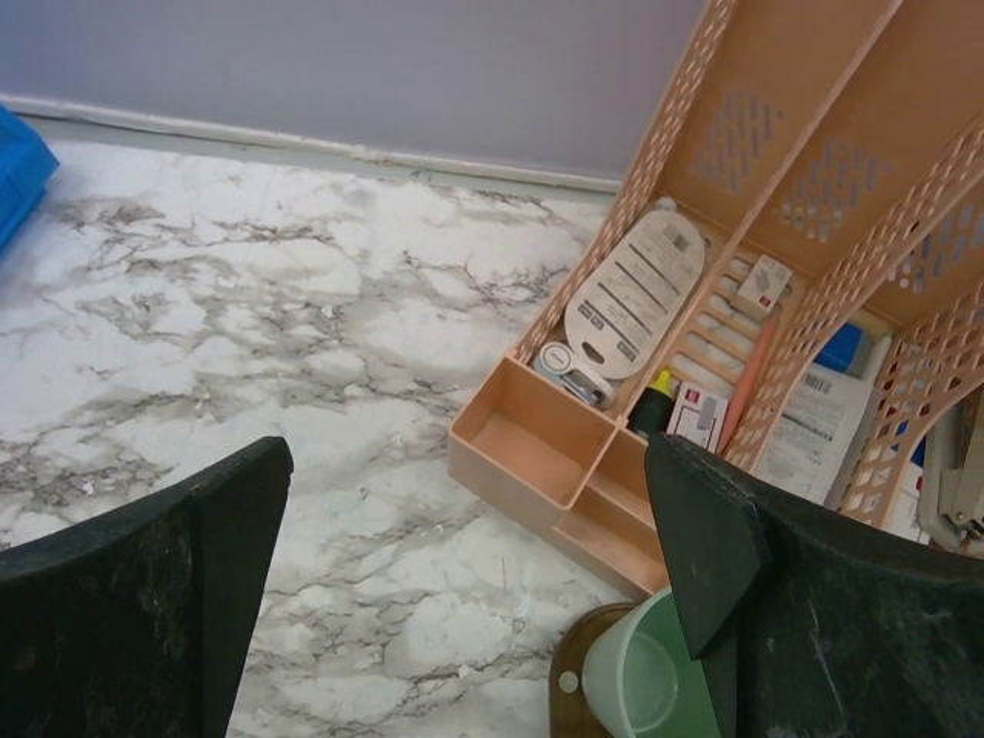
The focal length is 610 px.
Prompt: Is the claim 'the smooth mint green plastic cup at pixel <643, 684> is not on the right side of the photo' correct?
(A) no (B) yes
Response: (A)

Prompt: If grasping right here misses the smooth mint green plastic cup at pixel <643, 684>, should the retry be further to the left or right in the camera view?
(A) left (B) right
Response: (B)

